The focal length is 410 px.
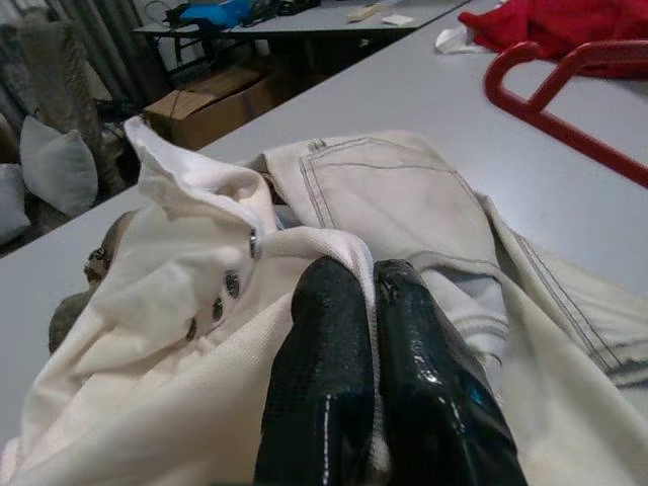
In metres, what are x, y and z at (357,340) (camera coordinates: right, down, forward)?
(0.005, 0.015, 0.066)

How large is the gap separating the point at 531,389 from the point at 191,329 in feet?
0.61

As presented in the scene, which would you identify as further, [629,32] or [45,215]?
[45,215]

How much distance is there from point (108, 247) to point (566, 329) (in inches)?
11.19

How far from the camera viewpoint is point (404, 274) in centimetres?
8.3

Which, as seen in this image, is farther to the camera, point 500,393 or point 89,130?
point 89,130

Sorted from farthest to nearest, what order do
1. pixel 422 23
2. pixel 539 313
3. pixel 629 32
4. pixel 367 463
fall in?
pixel 422 23
pixel 629 32
pixel 539 313
pixel 367 463

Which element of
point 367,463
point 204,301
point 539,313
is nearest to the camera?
point 367,463

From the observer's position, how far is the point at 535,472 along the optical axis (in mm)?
202

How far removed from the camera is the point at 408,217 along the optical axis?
275 mm

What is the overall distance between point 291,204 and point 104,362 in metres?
0.14

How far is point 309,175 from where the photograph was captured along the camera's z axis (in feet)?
0.97

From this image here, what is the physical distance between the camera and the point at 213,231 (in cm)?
17.7

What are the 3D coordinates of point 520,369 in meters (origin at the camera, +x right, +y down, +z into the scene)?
(0.113, 0.074, 0.243)

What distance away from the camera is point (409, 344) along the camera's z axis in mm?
64

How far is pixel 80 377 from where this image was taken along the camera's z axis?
20.1cm

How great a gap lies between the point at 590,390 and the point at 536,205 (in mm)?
200

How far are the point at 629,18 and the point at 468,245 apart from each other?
1.573 feet

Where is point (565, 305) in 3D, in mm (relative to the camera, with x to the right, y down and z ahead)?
(151, 39, 263)

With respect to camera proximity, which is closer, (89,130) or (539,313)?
(539,313)

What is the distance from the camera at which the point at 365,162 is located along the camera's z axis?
31.2 centimetres

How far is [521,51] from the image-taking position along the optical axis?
147 mm

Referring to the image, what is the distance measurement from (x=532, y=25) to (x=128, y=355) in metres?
0.78
